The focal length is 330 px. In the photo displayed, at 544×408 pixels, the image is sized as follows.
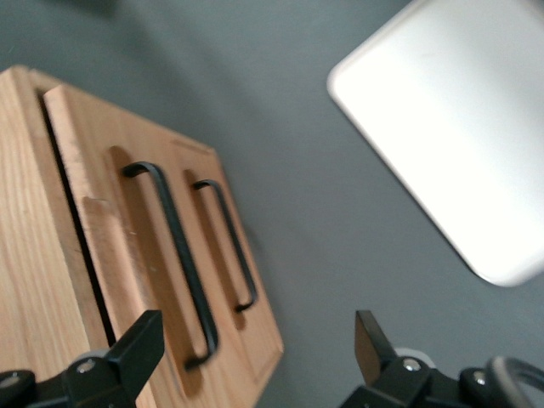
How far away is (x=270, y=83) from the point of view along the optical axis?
0.52 metres

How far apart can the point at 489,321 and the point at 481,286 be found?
0.154 feet

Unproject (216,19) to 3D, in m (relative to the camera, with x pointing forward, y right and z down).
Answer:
(0.542, -0.099, -0.308)

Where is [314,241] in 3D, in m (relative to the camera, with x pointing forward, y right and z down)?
(0.497, 0.058, 0.056)

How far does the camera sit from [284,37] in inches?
20.16

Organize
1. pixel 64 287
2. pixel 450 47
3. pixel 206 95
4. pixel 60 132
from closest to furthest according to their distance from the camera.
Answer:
pixel 64 287
pixel 60 132
pixel 450 47
pixel 206 95

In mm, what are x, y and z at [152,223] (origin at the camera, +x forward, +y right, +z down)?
(287, -108, 16)

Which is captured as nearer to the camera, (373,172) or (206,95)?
(373,172)

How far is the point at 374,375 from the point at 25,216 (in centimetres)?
24.2

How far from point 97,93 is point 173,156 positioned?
0.34 metres

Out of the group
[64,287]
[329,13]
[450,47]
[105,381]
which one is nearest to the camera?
[105,381]

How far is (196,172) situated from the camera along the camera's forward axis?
16.86 inches

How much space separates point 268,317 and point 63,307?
319mm

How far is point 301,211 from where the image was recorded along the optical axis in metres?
0.50

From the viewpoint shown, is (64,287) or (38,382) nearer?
(38,382)

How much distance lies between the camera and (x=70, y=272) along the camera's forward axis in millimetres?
215

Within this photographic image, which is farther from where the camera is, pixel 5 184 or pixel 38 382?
pixel 5 184

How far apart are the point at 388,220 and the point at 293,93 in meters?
0.24

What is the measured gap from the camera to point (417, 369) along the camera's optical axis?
0.09 meters

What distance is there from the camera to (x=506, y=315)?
0.43 m

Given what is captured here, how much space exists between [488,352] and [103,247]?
485 millimetres

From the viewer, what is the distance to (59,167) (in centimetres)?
23.7

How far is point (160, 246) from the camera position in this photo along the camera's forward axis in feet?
0.93
